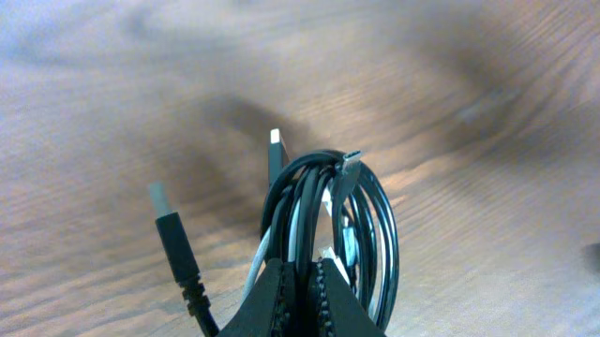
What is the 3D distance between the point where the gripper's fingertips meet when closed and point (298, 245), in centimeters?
1.3

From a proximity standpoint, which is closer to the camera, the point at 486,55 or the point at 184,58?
the point at 184,58

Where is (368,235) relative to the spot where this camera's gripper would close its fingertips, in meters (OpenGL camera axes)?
(0.034, 0.000, -0.058)

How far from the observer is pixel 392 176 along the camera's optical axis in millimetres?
270

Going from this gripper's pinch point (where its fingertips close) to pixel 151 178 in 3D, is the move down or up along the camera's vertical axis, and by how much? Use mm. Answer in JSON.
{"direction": "up", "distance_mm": 26}

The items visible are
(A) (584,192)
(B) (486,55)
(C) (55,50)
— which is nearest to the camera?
(C) (55,50)

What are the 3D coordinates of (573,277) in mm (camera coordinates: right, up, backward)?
(240, -96, -267)

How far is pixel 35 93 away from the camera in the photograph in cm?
24.2

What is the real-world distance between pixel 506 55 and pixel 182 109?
35.4 cm

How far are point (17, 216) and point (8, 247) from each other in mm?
21

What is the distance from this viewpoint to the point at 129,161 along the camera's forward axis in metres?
0.237

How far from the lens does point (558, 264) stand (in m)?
0.269

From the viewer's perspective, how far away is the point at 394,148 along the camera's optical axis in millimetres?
280

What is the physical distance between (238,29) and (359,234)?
0.237m

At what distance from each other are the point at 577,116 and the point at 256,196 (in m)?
0.359

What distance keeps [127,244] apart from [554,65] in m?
0.475

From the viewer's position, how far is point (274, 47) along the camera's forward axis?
0.295m

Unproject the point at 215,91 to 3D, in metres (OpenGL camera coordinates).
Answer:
(-0.077, 0.069, -0.269)

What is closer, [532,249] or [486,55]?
[532,249]

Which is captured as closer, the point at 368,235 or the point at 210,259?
the point at 368,235

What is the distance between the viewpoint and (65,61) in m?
0.255

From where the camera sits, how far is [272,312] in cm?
6.4

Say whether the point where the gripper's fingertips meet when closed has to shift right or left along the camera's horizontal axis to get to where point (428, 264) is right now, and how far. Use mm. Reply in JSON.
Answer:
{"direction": "right", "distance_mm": 105}

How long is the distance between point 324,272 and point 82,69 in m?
0.282

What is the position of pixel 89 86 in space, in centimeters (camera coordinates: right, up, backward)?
(-17.7, 6.9, -25.1)

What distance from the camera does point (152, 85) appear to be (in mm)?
261

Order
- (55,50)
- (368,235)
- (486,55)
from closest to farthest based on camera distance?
(368,235)
(55,50)
(486,55)
